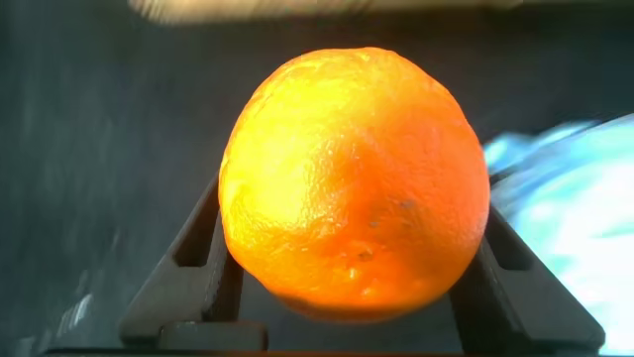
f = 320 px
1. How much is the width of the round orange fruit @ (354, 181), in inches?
~2.5 in
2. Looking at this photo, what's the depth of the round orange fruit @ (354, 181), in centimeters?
~6.1 cm
